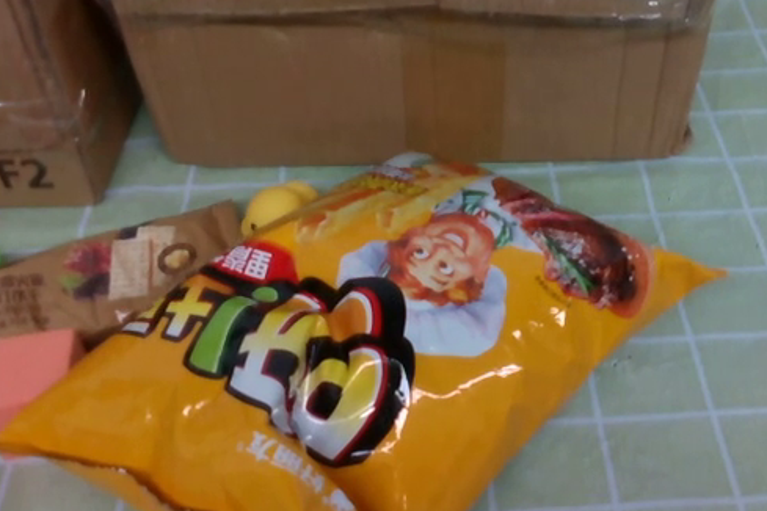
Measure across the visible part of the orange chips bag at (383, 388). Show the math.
Real span ~ 12.9 cm
Opposite edges: (243, 246), (483, 489)
Span in pixels = sqrt((483 - 243)**2 + (489 - 246)**2) = 342 px
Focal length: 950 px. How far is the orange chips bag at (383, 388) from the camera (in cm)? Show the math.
Depth = focal length * real span / span in pixels = 950 * 12.9 / 342 = 35.8 cm
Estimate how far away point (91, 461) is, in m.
0.33
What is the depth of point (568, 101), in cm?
49.2
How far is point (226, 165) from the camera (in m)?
0.52
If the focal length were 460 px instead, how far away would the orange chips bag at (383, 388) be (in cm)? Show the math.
Depth = focal length * real span / span in pixels = 460 * 12.9 / 342 = 17.4 cm
